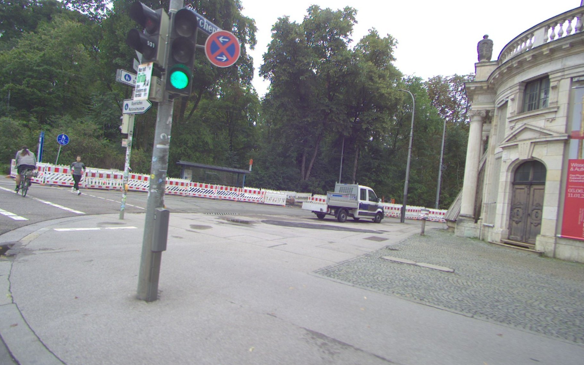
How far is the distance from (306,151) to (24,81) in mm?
27202

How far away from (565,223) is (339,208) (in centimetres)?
1044

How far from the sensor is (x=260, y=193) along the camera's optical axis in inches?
1043

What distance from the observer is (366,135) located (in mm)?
39042

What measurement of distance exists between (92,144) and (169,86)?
2887cm

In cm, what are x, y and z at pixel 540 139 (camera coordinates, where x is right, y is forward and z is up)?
(888, 1137, 146)

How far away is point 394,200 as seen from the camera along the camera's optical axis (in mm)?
37756

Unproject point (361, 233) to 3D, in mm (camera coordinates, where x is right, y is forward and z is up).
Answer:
(2915, 13253, -2051)

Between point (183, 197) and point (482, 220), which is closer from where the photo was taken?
point (482, 220)

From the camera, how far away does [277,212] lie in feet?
70.4

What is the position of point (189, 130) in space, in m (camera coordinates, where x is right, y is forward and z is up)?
(-10.08, 31.69, 4.90)

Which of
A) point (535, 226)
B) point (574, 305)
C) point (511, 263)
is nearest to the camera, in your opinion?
point (574, 305)

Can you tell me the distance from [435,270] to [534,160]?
777 cm

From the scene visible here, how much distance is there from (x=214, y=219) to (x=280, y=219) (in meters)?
4.34

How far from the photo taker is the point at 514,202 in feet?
41.0

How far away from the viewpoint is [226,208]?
1926 centimetres

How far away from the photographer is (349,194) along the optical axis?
1940 centimetres

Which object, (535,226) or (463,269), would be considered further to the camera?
(535,226)

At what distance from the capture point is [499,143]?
45.4ft

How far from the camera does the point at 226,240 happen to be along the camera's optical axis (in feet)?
26.7

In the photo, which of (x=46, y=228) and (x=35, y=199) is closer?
(x=46, y=228)

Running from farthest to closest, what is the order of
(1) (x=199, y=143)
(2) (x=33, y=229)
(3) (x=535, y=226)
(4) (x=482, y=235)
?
(1) (x=199, y=143), (4) (x=482, y=235), (3) (x=535, y=226), (2) (x=33, y=229)

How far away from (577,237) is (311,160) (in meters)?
29.5
